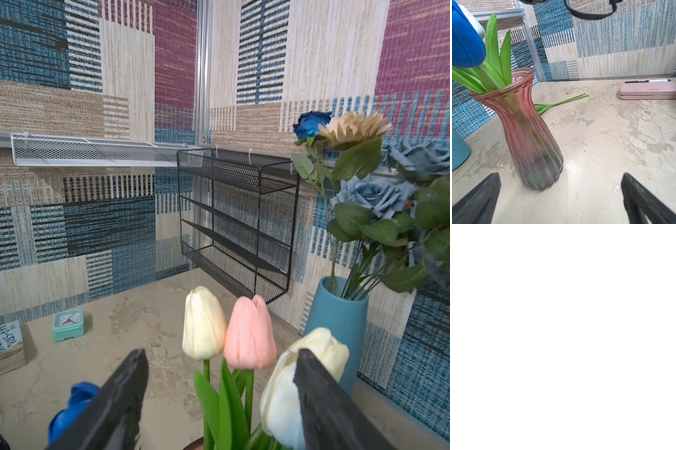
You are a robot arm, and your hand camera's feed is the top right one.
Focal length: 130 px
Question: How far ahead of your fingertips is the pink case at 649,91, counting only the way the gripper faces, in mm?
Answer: Something like 323 millimetres.

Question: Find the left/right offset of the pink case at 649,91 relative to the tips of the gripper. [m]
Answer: About 0.298 metres right, I think.

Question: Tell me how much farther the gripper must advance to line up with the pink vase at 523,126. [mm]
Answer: The pink vase at 523,126 is 108 millimetres ahead.

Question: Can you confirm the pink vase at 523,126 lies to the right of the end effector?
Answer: no

